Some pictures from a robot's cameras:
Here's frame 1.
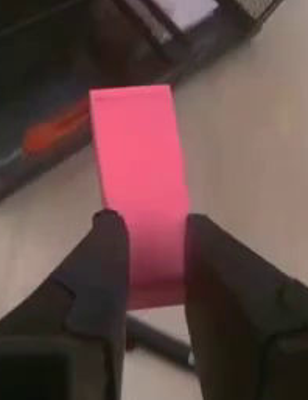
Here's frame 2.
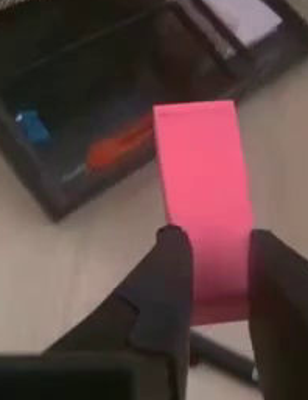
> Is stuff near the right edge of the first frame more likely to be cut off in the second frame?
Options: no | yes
yes
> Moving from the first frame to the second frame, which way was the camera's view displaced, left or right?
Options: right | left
left
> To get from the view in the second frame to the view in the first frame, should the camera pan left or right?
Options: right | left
right
